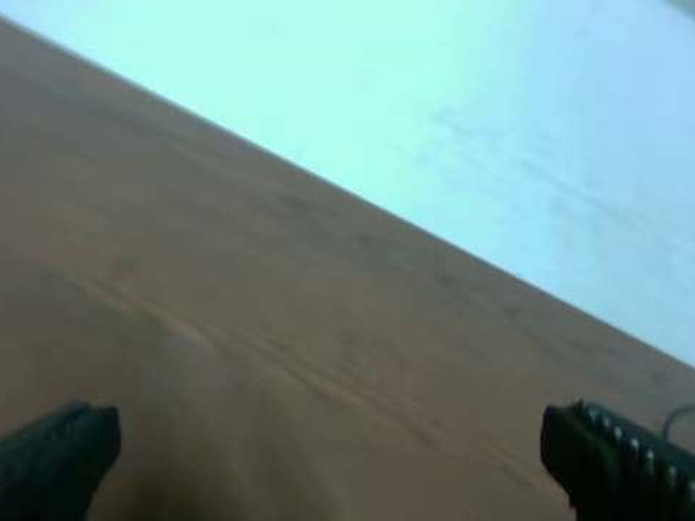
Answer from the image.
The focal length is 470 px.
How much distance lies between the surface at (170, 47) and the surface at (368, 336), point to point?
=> 418 mm.
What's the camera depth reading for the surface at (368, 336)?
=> 425 mm.
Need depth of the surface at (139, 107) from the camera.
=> 556 mm.
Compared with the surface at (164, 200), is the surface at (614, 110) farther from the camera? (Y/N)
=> Y.
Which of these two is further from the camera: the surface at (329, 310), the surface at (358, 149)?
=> The surface at (358, 149).
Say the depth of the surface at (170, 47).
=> 553 mm.
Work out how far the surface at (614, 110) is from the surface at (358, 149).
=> 303 mm.
